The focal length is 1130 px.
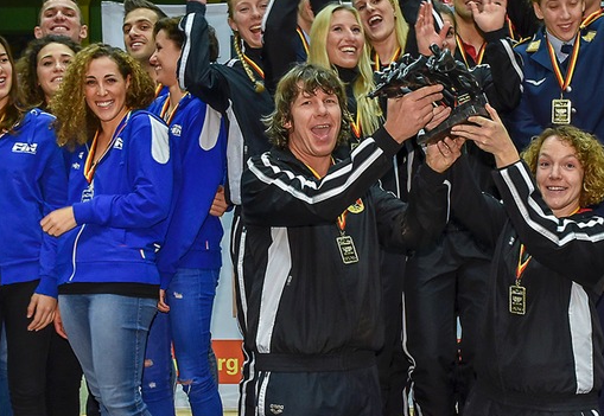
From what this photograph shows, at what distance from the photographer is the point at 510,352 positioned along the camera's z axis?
297cm

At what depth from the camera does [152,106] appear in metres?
4.01

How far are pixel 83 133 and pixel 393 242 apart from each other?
115cm

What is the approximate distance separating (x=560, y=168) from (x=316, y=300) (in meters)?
0.74

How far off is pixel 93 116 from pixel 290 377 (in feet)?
4.04

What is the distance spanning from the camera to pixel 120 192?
11.7 ft

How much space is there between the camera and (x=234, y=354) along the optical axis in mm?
6648

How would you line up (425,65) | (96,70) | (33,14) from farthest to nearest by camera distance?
(33,14) > (96,70) > (425,65)

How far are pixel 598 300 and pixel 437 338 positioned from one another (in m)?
0.59

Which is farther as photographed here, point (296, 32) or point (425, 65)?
point (296, 32)

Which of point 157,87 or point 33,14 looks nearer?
point 157,87

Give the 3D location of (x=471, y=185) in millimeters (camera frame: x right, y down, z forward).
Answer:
(467, -62, 3089)

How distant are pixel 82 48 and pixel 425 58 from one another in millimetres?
1489

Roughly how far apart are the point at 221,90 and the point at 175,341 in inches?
33.2

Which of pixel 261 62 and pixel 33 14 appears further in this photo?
pixel 33 14

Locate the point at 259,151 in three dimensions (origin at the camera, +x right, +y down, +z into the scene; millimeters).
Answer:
(-132, -180, 3650)

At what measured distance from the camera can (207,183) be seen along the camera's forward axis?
386 cm

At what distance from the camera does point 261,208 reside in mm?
2949

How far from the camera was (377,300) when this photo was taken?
305cm

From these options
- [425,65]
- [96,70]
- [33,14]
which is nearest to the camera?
[425,65]

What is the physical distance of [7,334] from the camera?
12.2ft

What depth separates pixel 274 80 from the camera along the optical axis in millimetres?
3690

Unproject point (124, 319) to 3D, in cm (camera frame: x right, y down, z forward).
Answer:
(-54, 34, 350)
